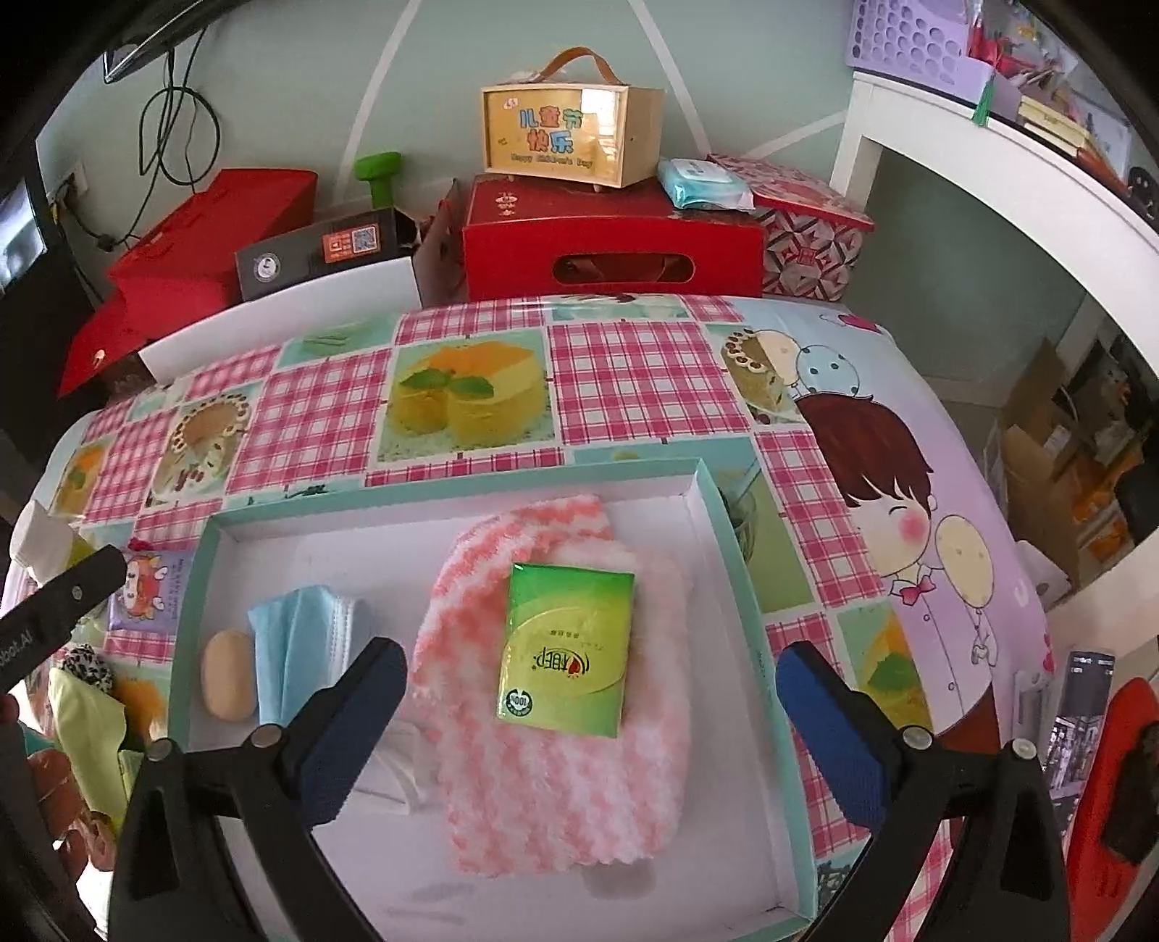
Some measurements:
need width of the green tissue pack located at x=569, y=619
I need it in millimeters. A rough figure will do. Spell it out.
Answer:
Forty-six millimetres
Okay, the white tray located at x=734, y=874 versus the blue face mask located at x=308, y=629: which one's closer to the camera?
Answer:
The white tray
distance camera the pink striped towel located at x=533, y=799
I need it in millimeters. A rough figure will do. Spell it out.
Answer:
One hundred fifty-six millimetres
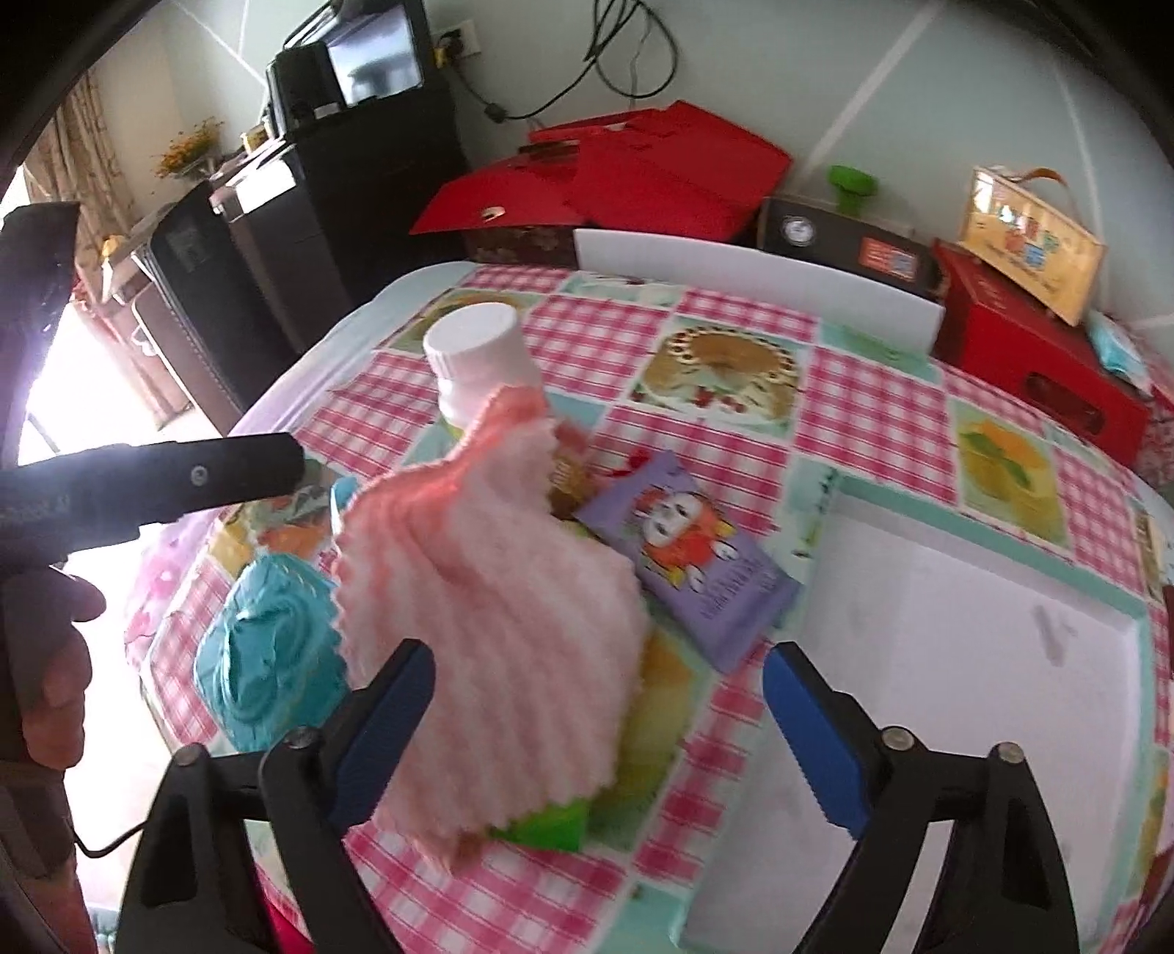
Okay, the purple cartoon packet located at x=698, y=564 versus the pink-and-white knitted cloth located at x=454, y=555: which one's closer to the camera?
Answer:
The pink-and-white knitted cloth
